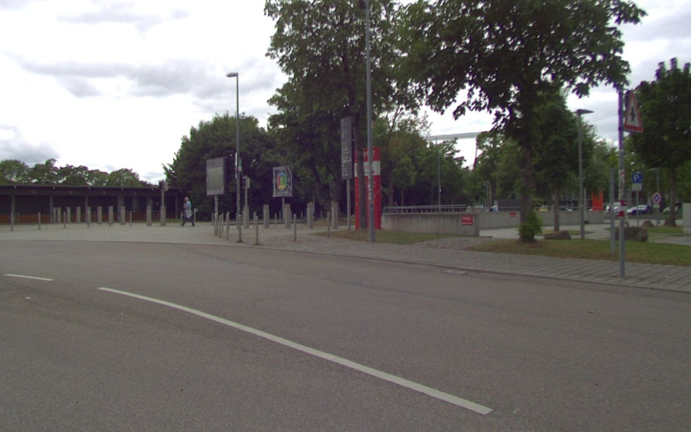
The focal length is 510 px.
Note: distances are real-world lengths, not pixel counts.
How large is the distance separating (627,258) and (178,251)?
10659mm

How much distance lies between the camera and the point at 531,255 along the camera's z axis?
1193cm

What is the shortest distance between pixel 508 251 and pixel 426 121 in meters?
32.9

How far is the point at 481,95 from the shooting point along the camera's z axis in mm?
14118

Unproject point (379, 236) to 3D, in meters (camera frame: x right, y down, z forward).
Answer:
(1.11, 0.66, 17.54)

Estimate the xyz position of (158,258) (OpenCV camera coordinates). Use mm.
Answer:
(-4572, 1017, 12038)

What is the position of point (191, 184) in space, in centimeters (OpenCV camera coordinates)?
(-1663, -327, 5369)

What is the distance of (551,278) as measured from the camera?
9.24 m

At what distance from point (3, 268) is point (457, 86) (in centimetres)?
1121

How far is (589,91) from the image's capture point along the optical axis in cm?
1369

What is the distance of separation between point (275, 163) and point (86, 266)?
40712 mm

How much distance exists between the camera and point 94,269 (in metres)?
10.1

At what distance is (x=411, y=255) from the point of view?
12.5 metres

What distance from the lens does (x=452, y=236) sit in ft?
56.5

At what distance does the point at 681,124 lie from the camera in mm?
31974

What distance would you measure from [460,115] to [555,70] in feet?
8.96

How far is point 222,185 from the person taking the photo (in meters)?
38.3

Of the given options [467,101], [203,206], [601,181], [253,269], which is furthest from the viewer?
[601,181]

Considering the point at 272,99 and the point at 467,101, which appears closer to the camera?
the point at 467,101

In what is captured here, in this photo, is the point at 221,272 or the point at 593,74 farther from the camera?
the point at 593,74

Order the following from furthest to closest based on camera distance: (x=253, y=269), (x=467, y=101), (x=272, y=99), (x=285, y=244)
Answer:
(x=272, y=99)
(x=285, y=244)
(x=467, y=101)
(x=253, y=269)

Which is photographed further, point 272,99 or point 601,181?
point 601,181

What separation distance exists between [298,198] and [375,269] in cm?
4422
